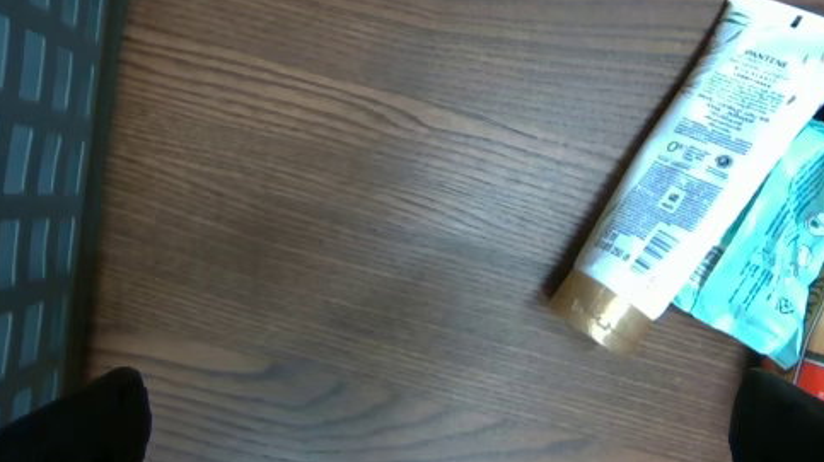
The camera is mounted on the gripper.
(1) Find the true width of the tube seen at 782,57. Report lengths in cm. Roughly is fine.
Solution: 6
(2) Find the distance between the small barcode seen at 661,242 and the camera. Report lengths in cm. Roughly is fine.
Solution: 27
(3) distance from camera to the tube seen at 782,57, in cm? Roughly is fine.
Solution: 29
